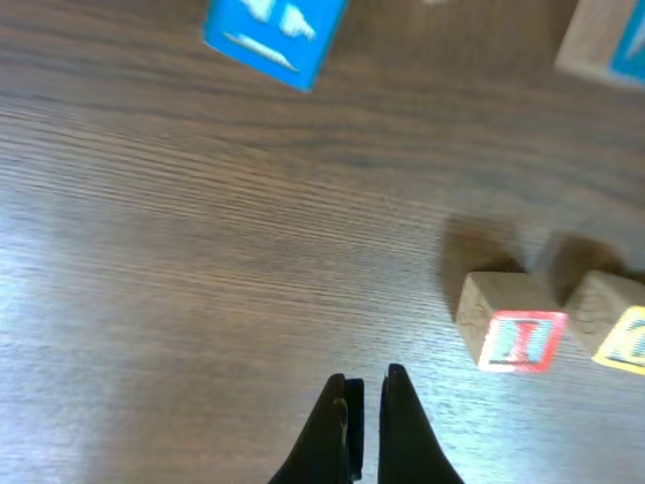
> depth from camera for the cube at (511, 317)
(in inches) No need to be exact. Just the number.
7
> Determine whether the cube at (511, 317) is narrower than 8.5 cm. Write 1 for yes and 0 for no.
1
